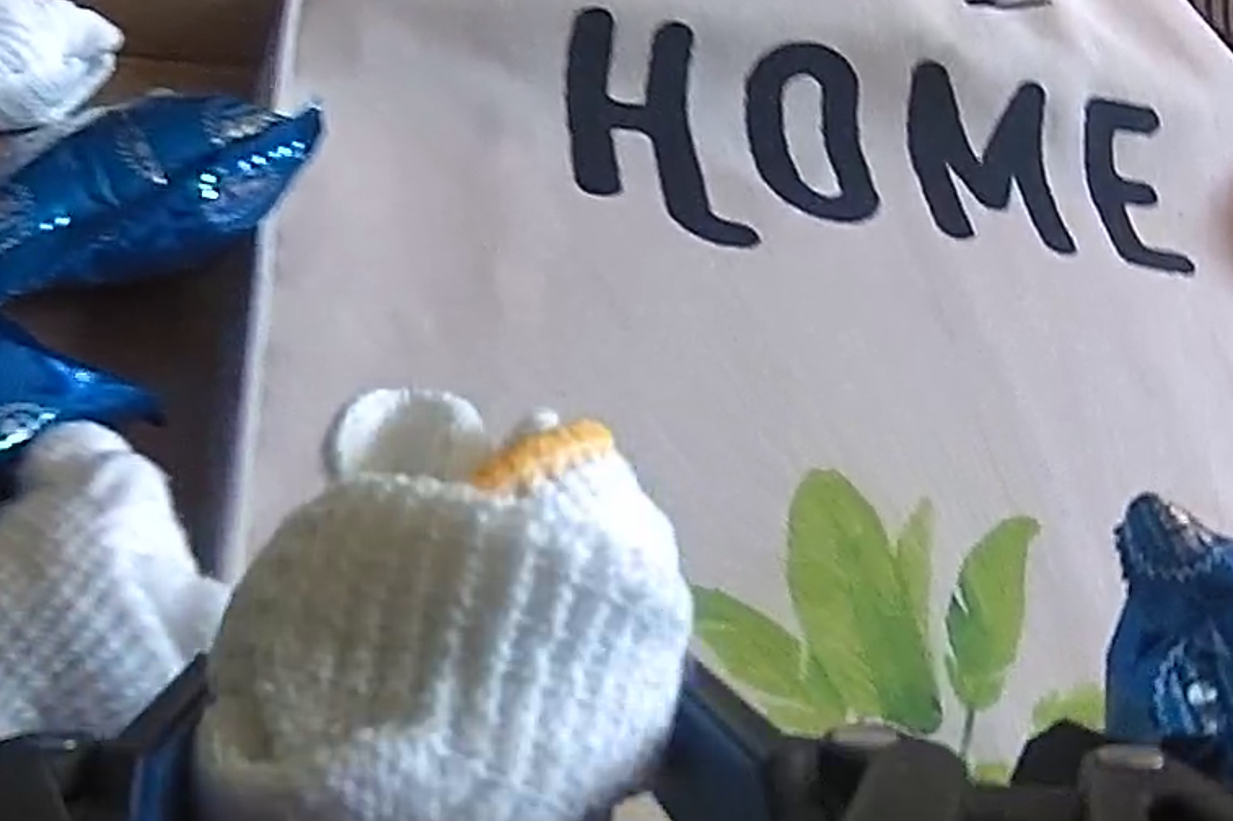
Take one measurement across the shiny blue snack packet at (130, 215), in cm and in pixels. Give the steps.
Actual span ≈ 4.2 cm
Opposite edges: (111, 108), (142, 278)
Span in the image = √((142 − 111)² + (278 − 108)²) = 173 px
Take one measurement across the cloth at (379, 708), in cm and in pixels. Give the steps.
Actual span ≈ 4.4 cm
Opposite edges: (210, 677), (655, 759)
Span in the image = √((655 − 210)² + (759 − 677)²) = 452 px
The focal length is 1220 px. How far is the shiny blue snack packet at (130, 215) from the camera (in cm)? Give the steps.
Distance = focal length × actual span / span in the image = 1220 × 4.2 / 173 = 29.6 cm
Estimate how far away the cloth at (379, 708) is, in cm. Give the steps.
Distance = focal length × actual span / span in the image = 1220 × 4.4 / 452 = 11.9 cm
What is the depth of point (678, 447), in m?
0.331
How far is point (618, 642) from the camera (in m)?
0.112
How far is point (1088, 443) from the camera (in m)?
0.354
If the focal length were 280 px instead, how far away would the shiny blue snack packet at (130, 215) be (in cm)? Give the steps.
Distance = focal length × actual span / span in the image = 280 × 4.2 / 173 = 6.8 cm
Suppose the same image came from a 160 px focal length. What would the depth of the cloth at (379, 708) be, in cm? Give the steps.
Distance = focal length × actual span / span in the image = 160 × 4.4 / 452 = 1.6 cm
